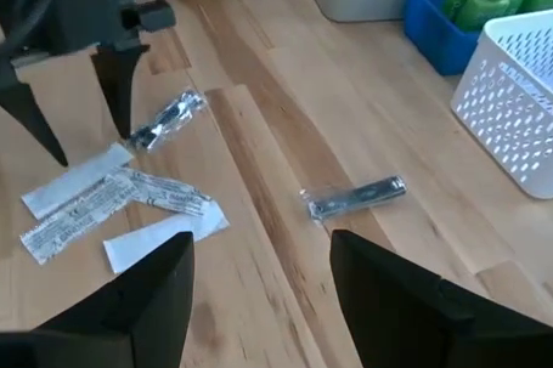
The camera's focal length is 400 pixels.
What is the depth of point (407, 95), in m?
0.406
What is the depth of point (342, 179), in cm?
33.6
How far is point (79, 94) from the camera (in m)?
0.386
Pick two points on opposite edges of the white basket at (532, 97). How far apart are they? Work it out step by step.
Real span ≈ 16.4 cm
Edges: (532, 13), (532, 196)
Span in the image = 196 - 13 = 183 px
